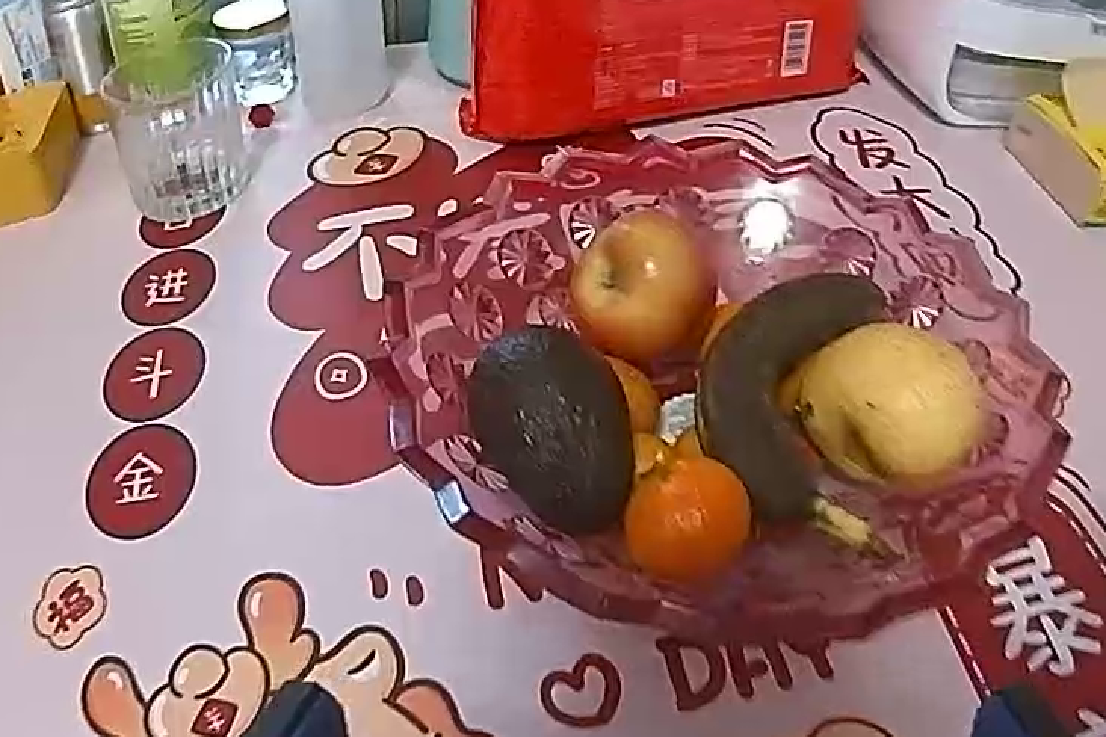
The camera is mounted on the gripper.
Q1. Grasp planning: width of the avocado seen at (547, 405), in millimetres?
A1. Around 73 millimetres

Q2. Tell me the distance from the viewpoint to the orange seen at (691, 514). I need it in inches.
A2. Around 12.4 inches

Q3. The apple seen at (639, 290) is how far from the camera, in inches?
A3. Around 14.9 inches

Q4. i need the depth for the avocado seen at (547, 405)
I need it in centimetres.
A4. Around 31.9 centimetres

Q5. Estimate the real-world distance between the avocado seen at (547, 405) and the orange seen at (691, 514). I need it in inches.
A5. Around 2.4 inches

